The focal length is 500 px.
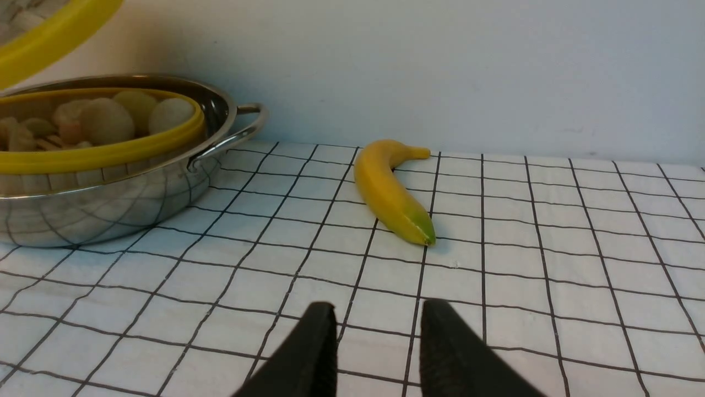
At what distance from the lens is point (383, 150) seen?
1.676ft

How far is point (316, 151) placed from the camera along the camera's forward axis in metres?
0.576

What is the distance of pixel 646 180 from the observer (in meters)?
0.523

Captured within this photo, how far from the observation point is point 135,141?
38.5 centimetres

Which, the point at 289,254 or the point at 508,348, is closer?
the point at 508,348

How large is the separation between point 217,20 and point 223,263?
0.896 feet

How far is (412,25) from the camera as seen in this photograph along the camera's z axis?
1.654ft

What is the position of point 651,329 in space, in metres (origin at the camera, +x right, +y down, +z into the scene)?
(0.200, 0.084, 0.348)

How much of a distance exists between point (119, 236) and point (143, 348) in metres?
0.140

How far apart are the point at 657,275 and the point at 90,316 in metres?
0.430

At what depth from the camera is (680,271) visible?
401 mm

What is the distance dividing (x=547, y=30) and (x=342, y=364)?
375mm

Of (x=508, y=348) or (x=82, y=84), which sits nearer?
(x=508, y=348)

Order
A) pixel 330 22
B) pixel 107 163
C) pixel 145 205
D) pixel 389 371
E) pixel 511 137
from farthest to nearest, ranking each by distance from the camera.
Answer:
pixel 511 137 > pixel 330 22 > pixel 145 205 > pixel 107 163 > pixel 389 371

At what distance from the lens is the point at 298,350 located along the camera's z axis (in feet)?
0.297

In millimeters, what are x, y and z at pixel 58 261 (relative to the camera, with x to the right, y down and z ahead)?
(-250, 44, 412)

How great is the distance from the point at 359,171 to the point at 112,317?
9.48 inches

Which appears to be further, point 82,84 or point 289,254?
point 82,84

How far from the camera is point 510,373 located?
3.29 inches

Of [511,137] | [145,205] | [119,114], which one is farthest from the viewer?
[511,137]

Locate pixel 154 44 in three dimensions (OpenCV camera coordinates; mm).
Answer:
(-229, -179, 552)

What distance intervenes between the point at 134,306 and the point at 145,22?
328 mm

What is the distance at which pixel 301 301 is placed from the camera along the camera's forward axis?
14.60 inches
